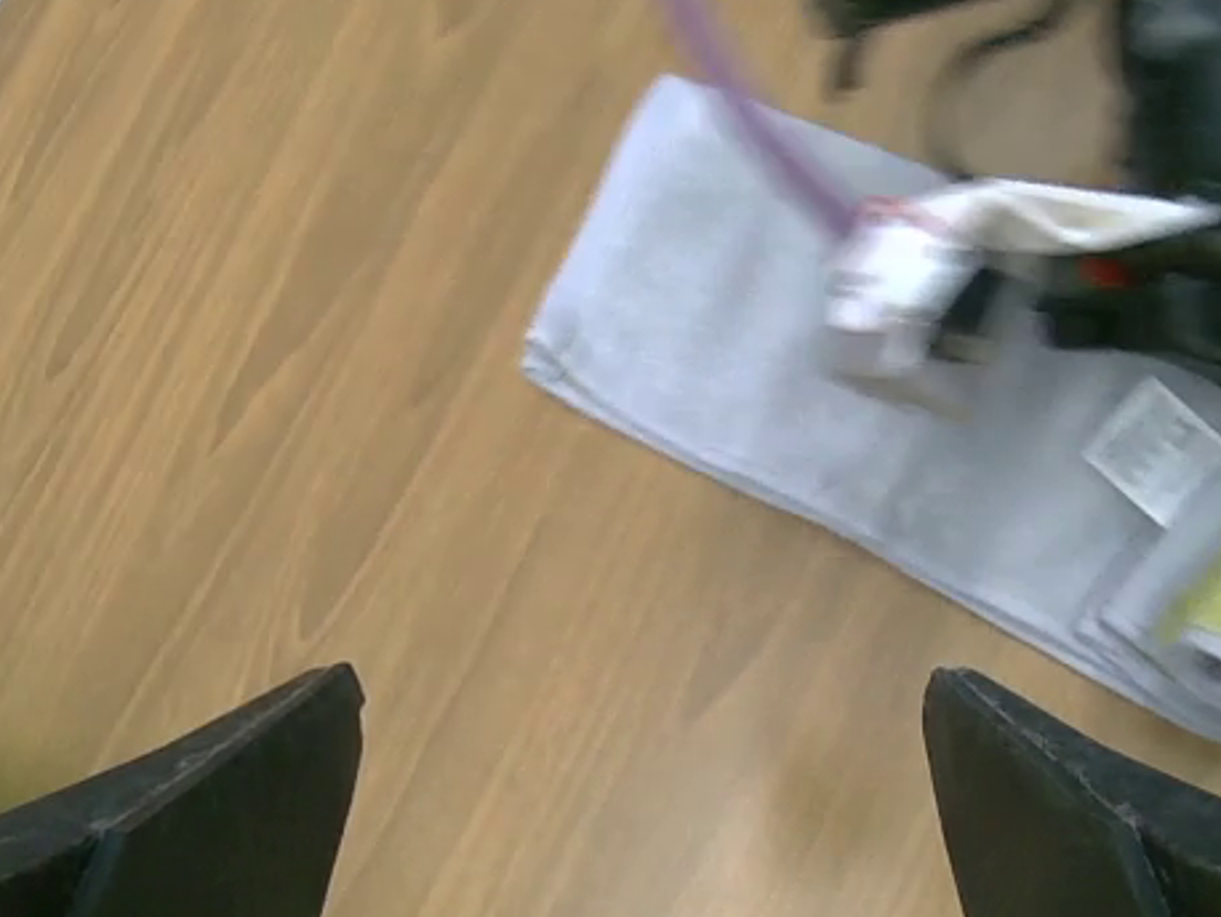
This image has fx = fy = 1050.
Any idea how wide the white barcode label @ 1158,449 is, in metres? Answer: Looks like 0.033 m.
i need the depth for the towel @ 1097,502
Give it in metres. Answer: The camera is 0.317 m from the towel @ 1097,502.
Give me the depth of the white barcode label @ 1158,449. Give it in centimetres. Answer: I'd estimate 31.5 cm.
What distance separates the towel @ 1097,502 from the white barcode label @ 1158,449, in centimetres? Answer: approx 2.4 cm
